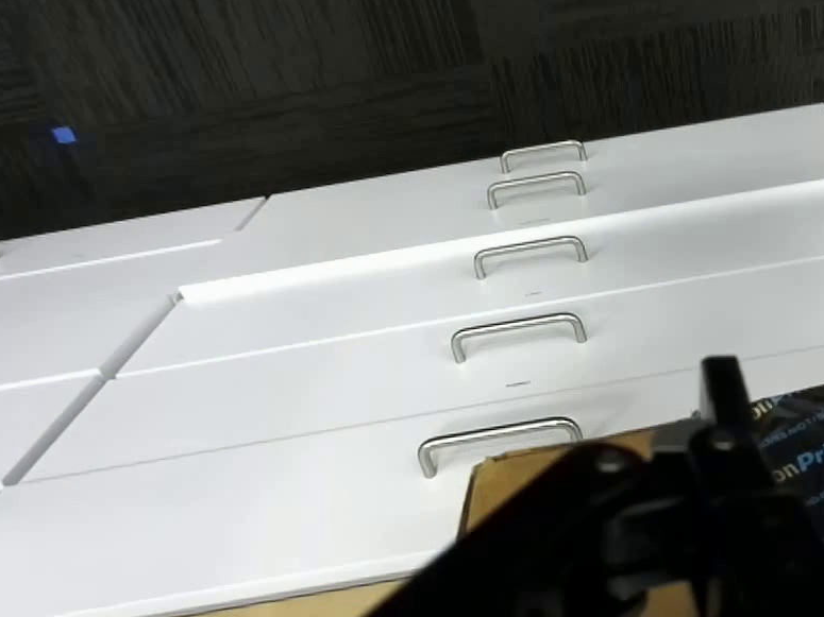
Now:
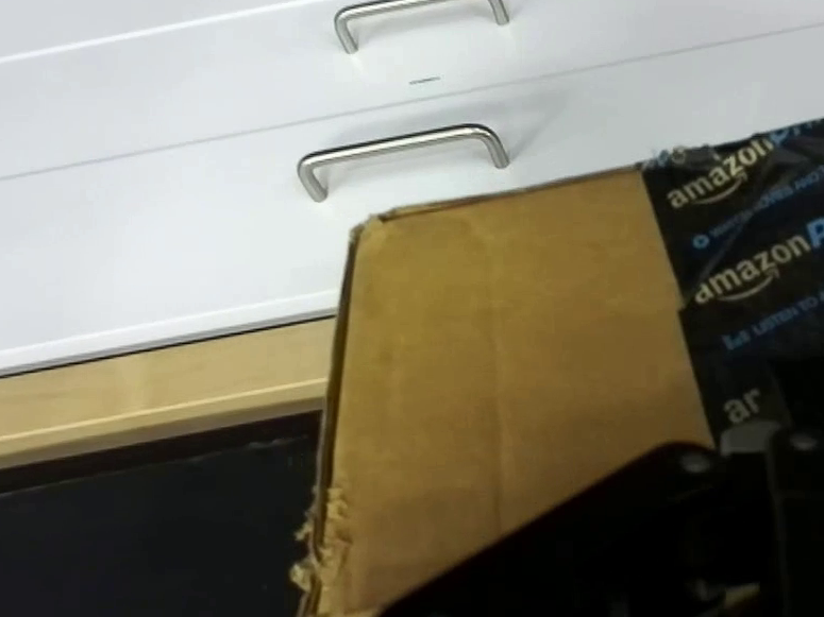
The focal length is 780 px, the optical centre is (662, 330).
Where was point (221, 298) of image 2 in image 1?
[342, 556]
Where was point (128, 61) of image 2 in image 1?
[282, 367]
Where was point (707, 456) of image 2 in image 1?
on the gripper
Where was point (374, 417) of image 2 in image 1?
hidden
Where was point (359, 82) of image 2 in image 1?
[465, 384]
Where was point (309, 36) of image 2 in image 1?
[428, 350]
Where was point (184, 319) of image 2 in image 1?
[310, 573]
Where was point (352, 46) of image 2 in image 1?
[461, 357]
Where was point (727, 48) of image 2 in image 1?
[761, 361]
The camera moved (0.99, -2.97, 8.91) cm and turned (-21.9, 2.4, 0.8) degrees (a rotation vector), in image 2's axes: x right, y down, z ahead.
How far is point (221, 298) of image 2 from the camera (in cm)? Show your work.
Same point in image 1: (342, 556)
Lens distortion: small
With the camera's turn undone = (342, 556) rotated by (21.9, -2.4, -0.8) degrees = (316, 257)
Disparity in x = 316 − 221 = 95 px
Pixels from centre = 316 − 662 = -346 px
Depth = (focal length × move right − pixels from centre × move ahead) / disparity = (780 × 0.99 − (-346) × 8.91) / 95 = (772.2 − (-3082.86)) / 95 = 3855.06 / 95 = 40.6 cm
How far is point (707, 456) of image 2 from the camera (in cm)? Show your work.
Same point in image 1: it moves with the camera, so can't triangulate
Depth ≈ 12.2 cm
